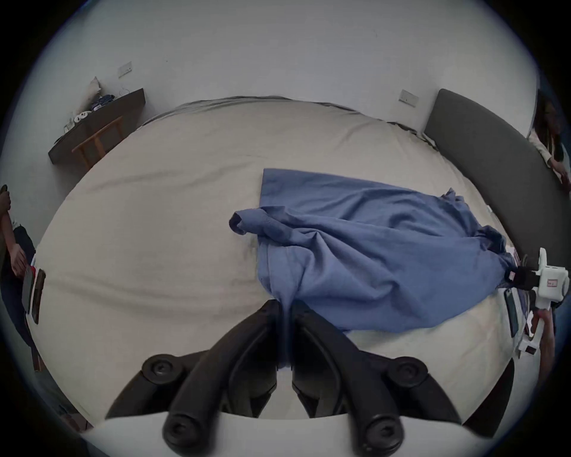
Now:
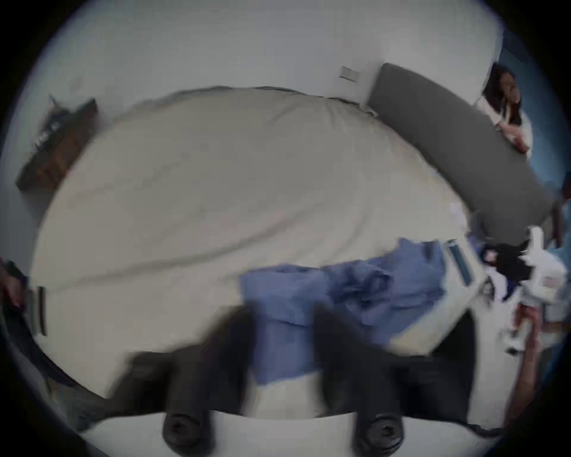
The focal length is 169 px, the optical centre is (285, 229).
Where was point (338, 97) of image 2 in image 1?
[397, 121]
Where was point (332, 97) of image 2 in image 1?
[391, 121]
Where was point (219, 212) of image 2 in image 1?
hidden
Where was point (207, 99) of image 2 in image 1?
[264, 105]
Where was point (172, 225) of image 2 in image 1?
[219, 248]
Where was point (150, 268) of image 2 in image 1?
[178, 307]
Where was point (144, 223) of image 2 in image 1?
[178, 235]
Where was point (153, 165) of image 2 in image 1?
[201, 161]
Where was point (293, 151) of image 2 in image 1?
[373, 174]
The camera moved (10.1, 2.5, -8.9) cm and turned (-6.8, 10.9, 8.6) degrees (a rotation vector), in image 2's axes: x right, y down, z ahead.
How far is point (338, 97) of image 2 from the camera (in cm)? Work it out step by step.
Same point in image 1: (397, 121)
Lens distortion: too large to triangulate
Estimated depth ~ 105.8 cm
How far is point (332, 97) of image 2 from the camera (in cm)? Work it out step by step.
Same point in image 1: (391, 121)
Lens distortion: too large to triangulate
Estimated depth ~ 105.8 cm
